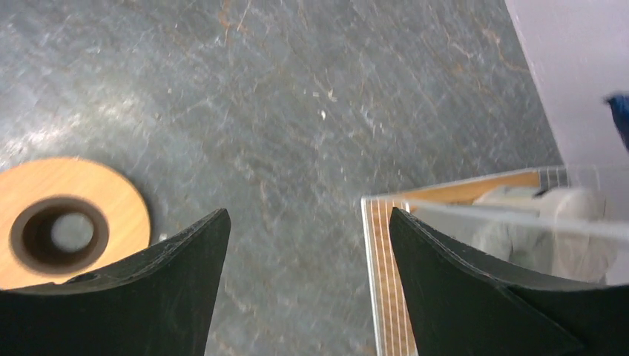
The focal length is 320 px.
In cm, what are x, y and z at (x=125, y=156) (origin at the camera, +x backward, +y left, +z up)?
(-28.2, 16.6, 1.9)

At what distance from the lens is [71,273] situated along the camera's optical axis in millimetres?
242

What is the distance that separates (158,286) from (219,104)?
25.8 centimetres

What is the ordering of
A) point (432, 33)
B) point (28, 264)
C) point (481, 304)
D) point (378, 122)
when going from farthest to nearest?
point (432, 33), point (378, 122), point (28, 264), point (481, 304)

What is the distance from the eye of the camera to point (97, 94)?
0.275 metres

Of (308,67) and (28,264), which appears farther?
(308,67)

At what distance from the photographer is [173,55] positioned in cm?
29.9

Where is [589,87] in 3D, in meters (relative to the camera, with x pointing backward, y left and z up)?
(-0.439, -0.383, 0.126)

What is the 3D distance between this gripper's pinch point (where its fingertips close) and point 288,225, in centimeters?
19.0

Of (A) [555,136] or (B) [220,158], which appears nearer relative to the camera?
(B) [220,158]

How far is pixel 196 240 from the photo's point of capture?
0.107 metres

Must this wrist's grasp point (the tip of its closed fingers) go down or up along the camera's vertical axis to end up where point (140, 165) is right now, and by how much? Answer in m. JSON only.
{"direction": "up", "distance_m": 0.029}

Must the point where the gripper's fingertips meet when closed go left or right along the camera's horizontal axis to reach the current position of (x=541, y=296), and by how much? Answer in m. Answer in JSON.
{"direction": "right", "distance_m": 0.039}

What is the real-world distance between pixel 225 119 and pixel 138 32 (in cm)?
10.8

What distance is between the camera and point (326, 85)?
35.6cm

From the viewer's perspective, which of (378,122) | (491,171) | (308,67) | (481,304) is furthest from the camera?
(491,171)

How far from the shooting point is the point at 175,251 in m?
0.095

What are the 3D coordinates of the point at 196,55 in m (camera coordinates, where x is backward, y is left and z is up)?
(-0.306, 0.112, 0.119)

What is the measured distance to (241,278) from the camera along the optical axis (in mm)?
316

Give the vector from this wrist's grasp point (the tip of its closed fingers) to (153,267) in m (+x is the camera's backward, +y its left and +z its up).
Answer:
(0.067, 0.040, -0.005)

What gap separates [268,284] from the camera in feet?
1.069

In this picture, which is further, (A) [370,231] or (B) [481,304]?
(A) [370,231]

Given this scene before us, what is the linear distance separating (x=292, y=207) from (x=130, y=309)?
0.269 m

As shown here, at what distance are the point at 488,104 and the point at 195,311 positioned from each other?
472 millimetres

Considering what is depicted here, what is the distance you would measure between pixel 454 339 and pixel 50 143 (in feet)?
1.046

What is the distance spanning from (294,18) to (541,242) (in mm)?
332

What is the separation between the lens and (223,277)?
310mm
